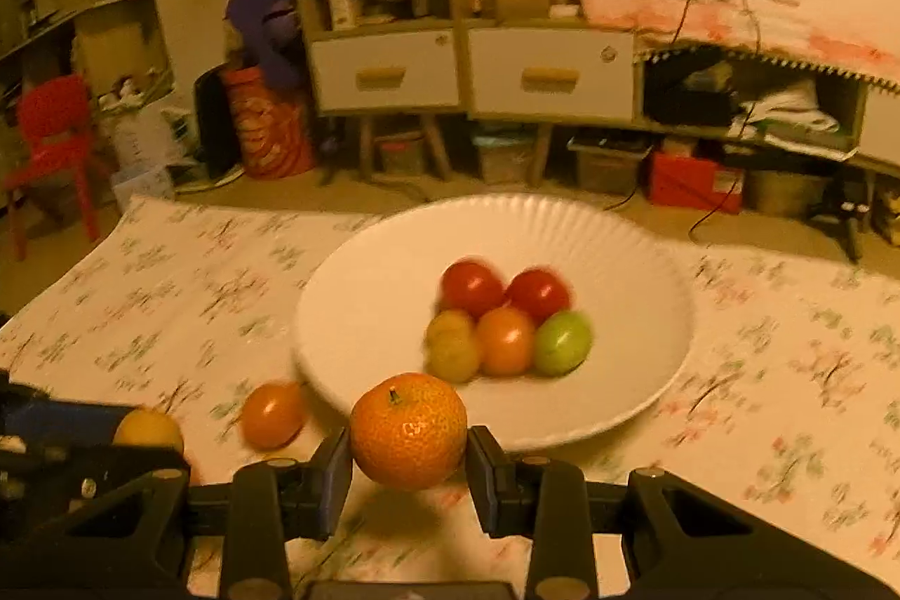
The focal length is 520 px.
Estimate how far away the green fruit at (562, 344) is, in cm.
25.2
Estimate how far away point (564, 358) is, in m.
0.237
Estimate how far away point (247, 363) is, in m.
0.301
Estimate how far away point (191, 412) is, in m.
0.275
